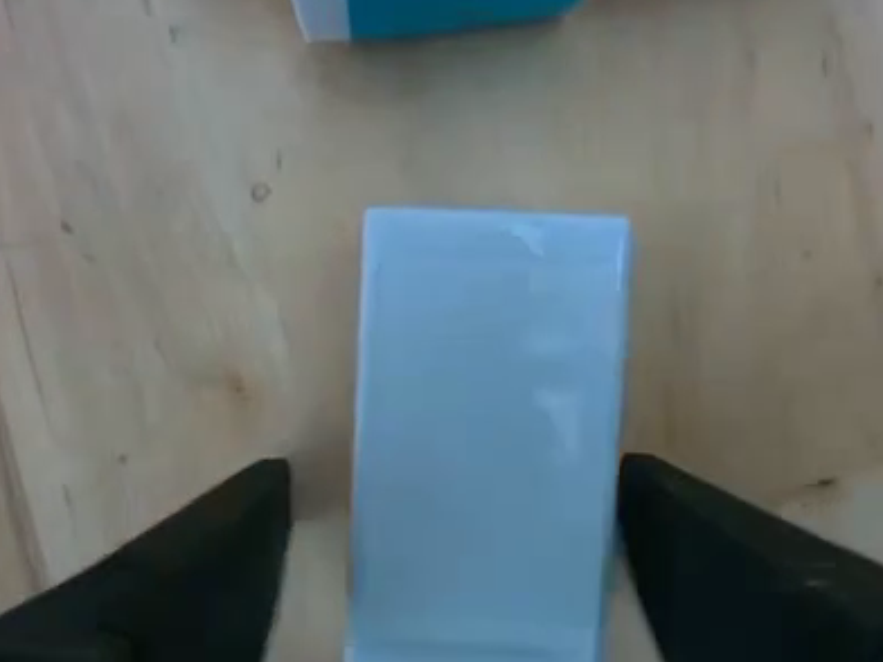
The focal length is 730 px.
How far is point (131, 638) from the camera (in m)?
0.057
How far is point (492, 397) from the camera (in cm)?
8.4
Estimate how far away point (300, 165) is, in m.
0.098
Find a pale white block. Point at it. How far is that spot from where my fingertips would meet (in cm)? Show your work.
Where the fingertips would meet: pixel (459, 483), depth: about 11.0 cm
Pale white block: pixel (489, 440), depth: about 8.4 cm
Ahead = object depth - fingertip depth = 8.4 - 11.0 = -2.6 cm
Right of the fingertips: about 0.1 cm
Down from the fingertips: about -0.9 cm
Distance = sqrt(ahead^2 + right^2 + down^2) = sqrt((-2.6)^2 + 0.1^2 + (-0.9)^2) = 2.8 cm
